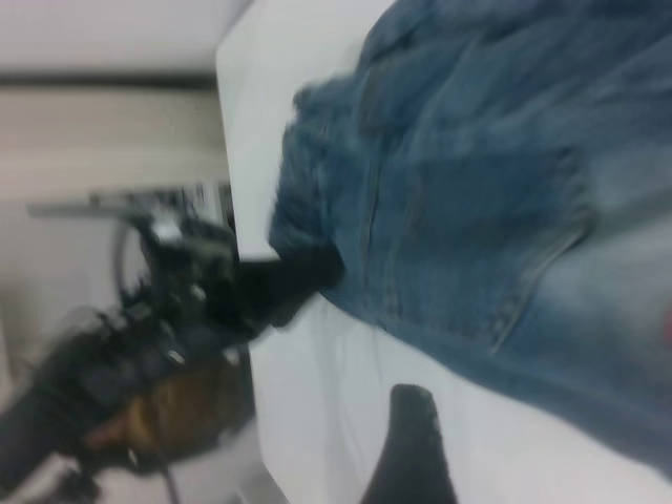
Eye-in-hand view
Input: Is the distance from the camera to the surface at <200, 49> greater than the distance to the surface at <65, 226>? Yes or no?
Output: no
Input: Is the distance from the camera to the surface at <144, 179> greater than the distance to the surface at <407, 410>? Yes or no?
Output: yes
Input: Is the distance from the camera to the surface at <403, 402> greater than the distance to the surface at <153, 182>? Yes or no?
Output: no
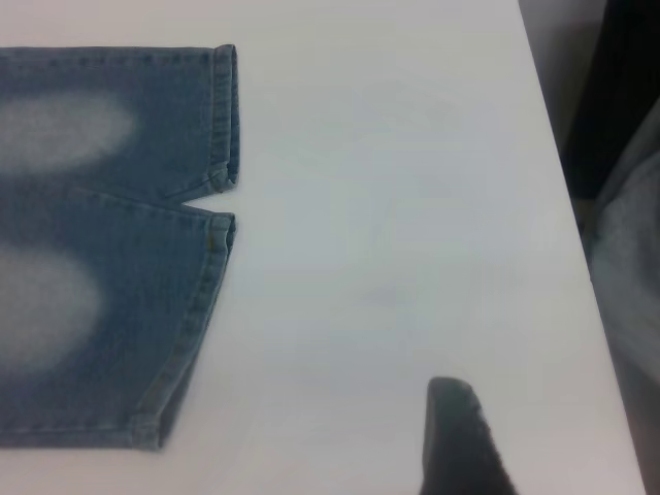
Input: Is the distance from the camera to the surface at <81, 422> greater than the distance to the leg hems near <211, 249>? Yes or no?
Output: no
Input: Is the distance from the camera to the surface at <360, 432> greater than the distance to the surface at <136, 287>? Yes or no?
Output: no
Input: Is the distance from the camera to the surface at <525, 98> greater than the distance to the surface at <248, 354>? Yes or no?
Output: yes
